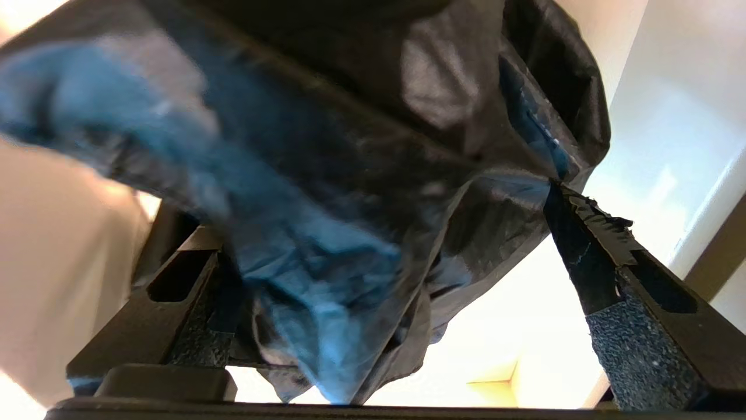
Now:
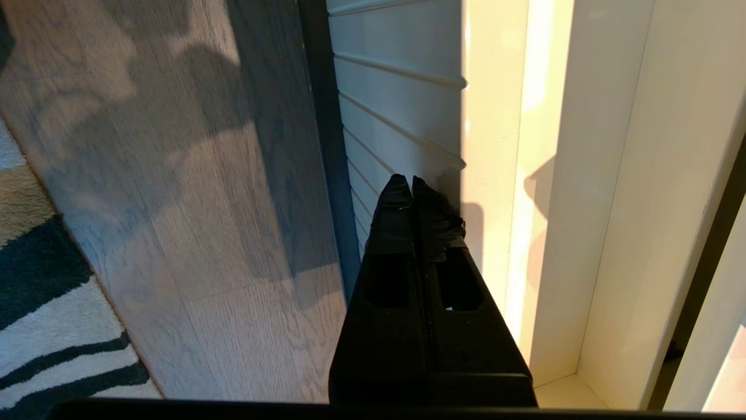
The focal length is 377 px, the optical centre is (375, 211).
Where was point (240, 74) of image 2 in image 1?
out of view
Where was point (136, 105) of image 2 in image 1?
out of view
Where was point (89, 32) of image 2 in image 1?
out of view
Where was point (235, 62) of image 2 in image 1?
out of view
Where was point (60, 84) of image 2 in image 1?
out of view
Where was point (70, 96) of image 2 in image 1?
out of view
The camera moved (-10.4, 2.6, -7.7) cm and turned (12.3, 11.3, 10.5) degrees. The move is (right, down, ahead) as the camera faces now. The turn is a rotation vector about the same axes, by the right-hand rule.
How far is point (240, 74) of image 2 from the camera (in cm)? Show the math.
Same point in image 1: out of view, so can't triangulate
Estimated depth ≈ 45.0 cm
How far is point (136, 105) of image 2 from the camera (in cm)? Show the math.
Same point in image 1: out of view, so can't triangulate
Estimated depth ≈ 42.9 cm
